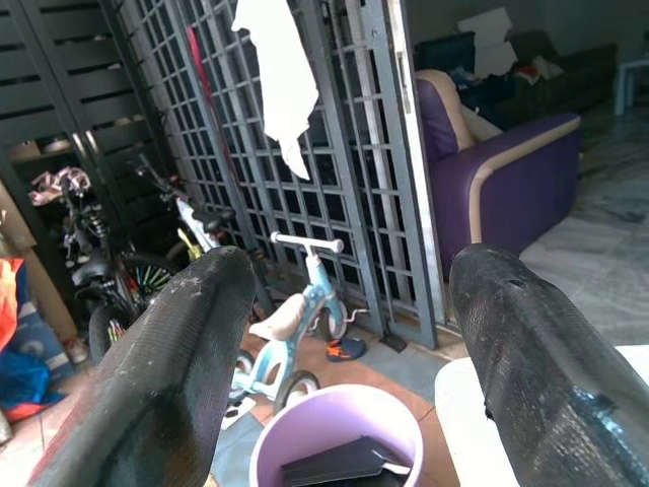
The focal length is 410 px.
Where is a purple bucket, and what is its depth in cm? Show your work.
Pixel: (335, 415)
Endpoints: (260, 436), (420, 434)
Size in the image = √((420 − 260)² + (436 − 434)²) = 160 px
True size ≈ 31.6 cm
Distance from the camera = focal length × true size / size in the image = 410 × 31.6 / 160 = 81.0 cm
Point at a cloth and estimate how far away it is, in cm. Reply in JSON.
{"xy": [289, 91], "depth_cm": 111.2}
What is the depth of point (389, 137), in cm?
106.0
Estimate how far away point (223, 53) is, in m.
1.439
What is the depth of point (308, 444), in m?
0.879
